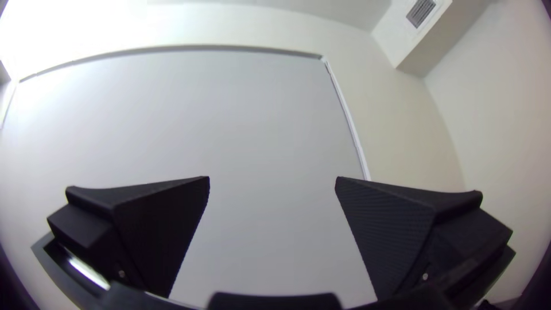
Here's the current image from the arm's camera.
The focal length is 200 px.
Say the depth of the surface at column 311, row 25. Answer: 95.4 cm
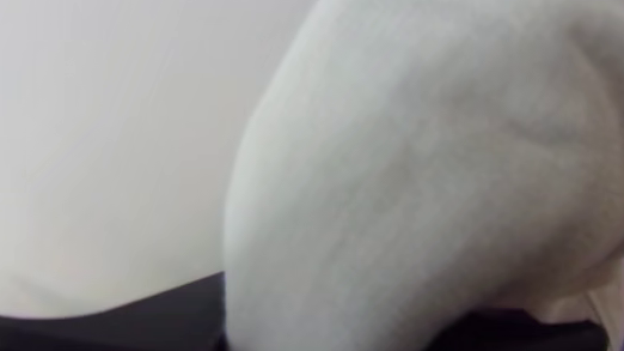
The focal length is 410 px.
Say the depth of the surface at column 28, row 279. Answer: 65.5 cm
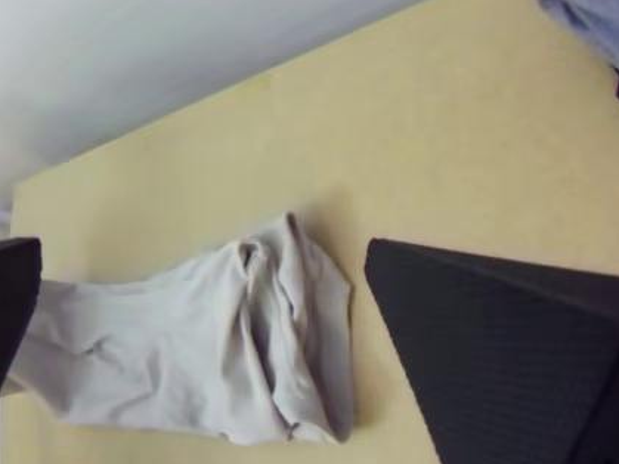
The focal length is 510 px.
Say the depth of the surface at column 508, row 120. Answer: 35.0 cm
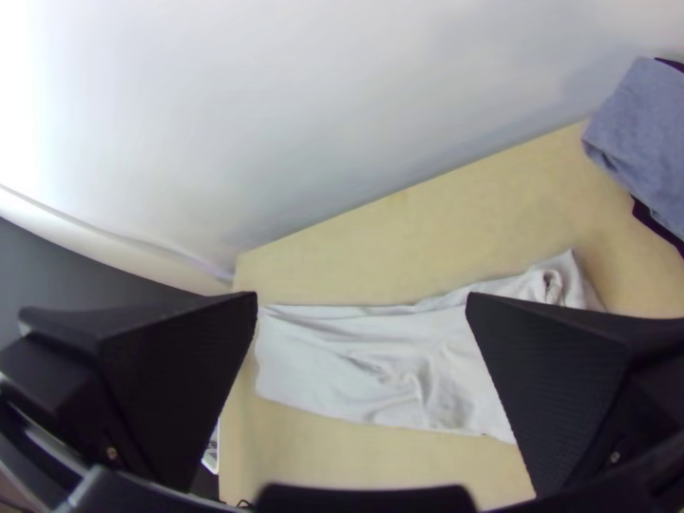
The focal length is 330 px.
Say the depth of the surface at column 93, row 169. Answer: 63.7 cm
